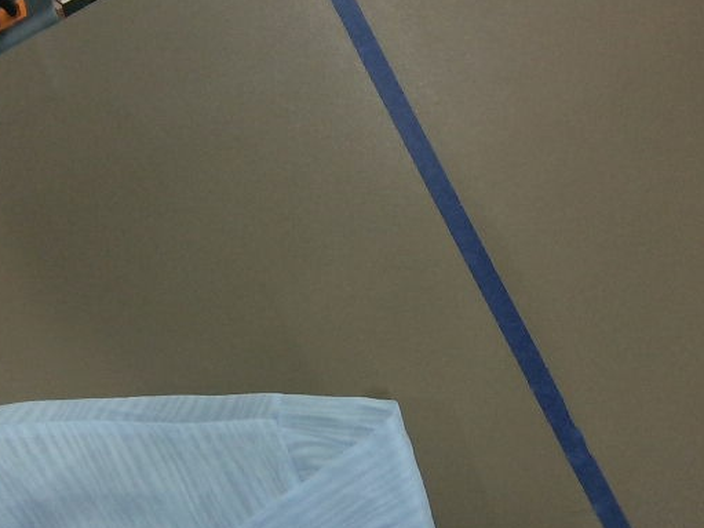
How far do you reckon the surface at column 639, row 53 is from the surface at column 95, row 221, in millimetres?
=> It's about 255 millimetres.
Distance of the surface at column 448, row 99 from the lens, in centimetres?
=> 28.5 centimetres.
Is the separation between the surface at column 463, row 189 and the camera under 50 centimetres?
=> Yes
